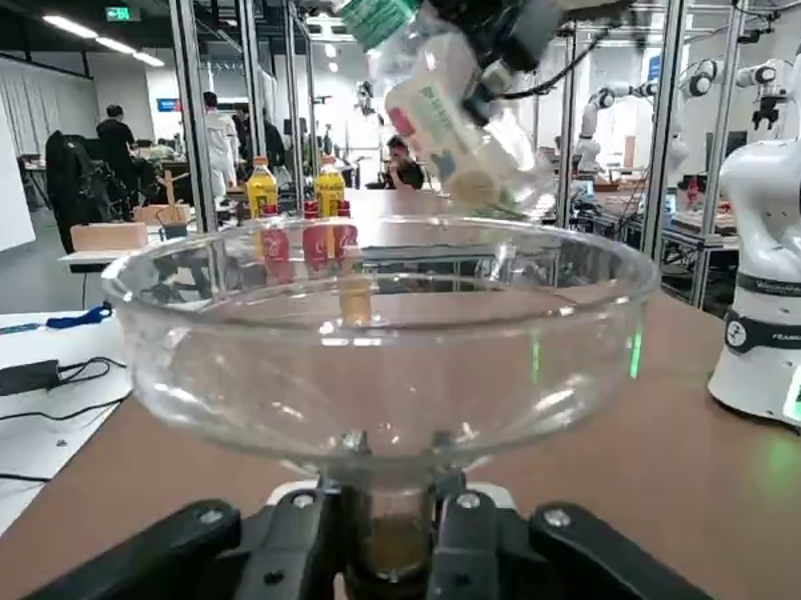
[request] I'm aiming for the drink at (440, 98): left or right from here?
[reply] Should be right.
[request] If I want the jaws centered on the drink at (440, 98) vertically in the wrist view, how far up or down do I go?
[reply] I'd say 0.15 meters up.
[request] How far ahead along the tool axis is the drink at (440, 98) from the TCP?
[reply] The drink at (440, 98) is 0.21 meters ahead.
